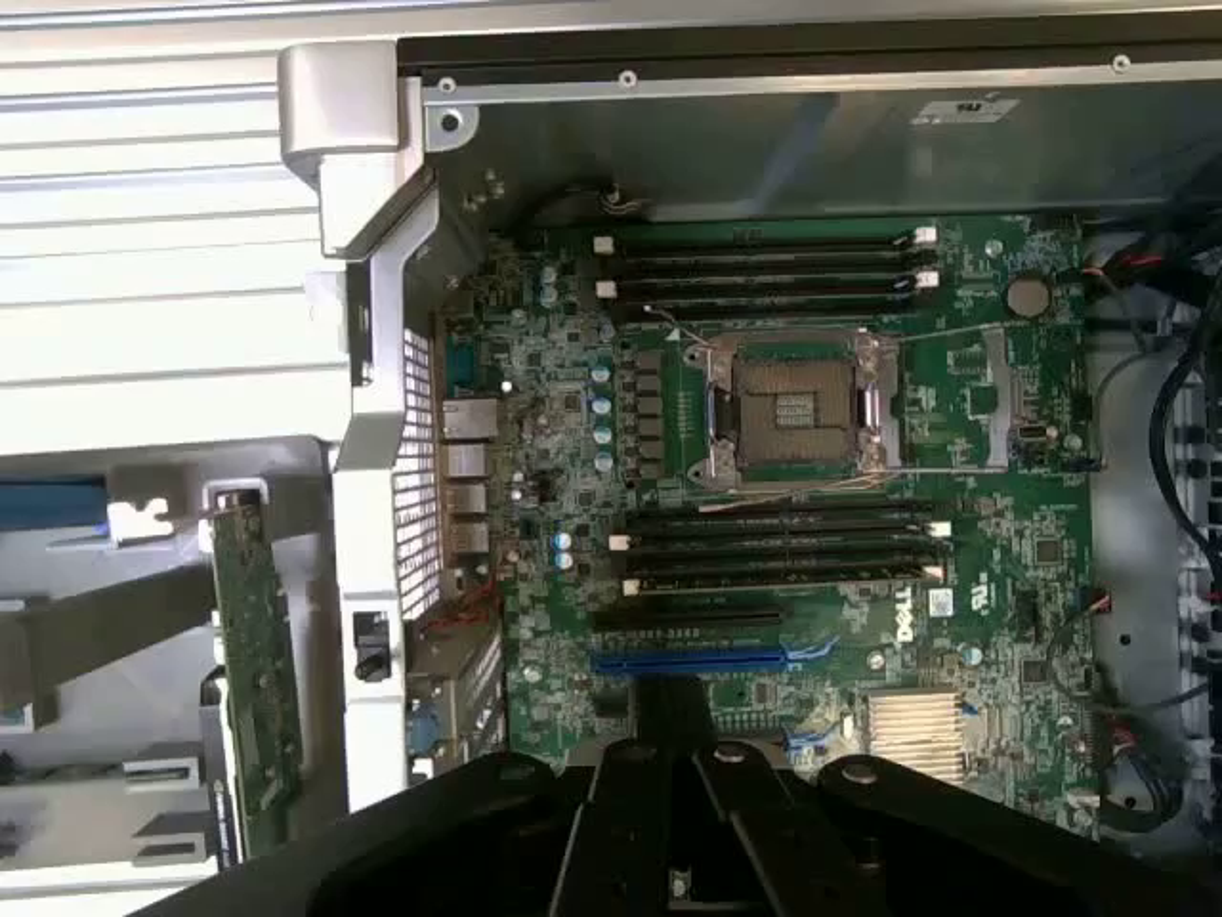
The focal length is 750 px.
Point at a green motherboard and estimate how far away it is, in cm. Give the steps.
Location: (596, 358)
Edge pixels: (490, 530), (1089, 523)
Size in the image = √((1089 - 490)² + (530 - 523)²) = 599 px
True size ≈ 28.5 cm
Distance = focal length × true size / size in the image = 750 × 28.5 / 599 = 35.7 cm
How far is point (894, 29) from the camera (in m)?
0.205
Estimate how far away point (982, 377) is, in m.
0.354
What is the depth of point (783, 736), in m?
0.354
